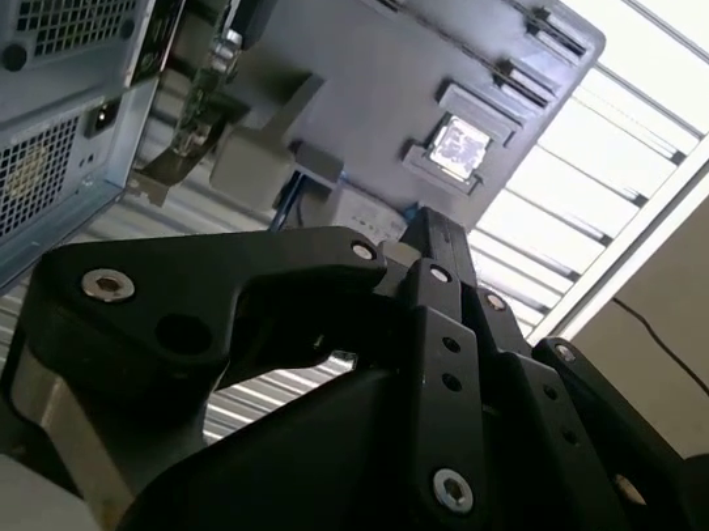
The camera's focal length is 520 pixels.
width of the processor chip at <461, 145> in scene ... 3.5 centimetres
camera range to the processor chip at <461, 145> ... 35.0 centimetres
